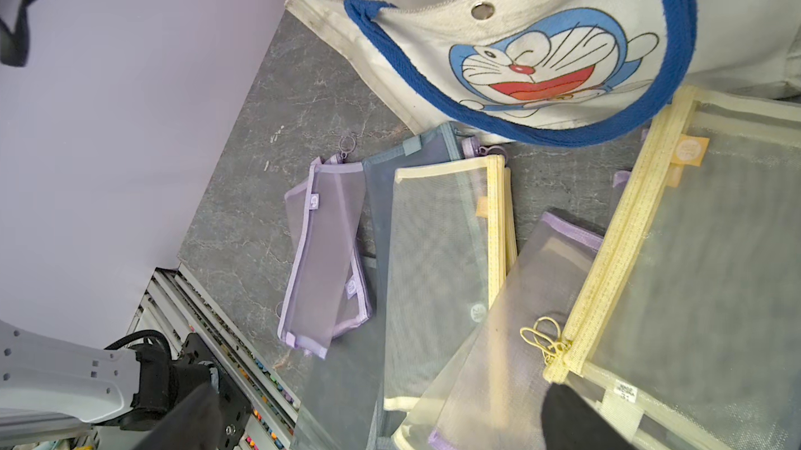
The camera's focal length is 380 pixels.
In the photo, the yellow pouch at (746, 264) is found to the right of the gripper.
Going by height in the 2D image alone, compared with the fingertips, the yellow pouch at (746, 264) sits higher.
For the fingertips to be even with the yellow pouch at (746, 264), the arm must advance 13.3 centimetres.
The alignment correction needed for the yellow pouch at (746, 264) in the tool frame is 23.0 centimetres right and 5.3 centimetres down.
